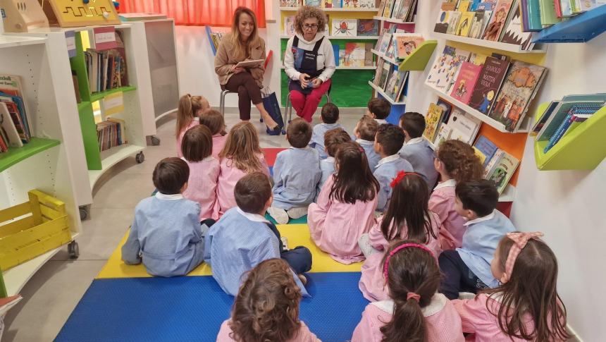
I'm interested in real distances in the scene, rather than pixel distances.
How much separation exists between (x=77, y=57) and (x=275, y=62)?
2.84 meters

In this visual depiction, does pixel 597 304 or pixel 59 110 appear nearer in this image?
pixel 597 304

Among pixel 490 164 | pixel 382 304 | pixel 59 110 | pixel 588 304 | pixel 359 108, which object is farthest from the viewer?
pixel 359 108

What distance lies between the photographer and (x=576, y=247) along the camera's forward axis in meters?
1.96

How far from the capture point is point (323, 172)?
3059 millimetres

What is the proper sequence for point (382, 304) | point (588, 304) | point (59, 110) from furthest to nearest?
point (59, 110), point (588, 304), point (382, 304)

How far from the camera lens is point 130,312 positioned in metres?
2.03

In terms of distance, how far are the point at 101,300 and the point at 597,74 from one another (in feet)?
8.23

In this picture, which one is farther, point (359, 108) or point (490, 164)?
point (359, 108)

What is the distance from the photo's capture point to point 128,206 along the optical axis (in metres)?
3.15

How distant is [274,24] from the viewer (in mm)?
5375

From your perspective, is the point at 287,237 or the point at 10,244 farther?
the point at 287,237

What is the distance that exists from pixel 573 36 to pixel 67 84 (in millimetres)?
2782

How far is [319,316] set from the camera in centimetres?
201

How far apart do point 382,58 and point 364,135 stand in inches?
73.9

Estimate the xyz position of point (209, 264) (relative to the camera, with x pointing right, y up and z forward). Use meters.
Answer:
(-0.52, -0.52, 2.38)

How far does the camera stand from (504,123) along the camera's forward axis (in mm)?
2410

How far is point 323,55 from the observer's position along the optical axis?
4.59 m

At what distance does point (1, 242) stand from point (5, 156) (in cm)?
43

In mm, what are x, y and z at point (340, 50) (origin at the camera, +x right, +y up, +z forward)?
(482, 1542, 5508)

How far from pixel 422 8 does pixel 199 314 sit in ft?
10.8

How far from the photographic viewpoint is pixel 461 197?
2.13 m

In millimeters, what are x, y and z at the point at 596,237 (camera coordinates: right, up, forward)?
(1238, -279, 1816)
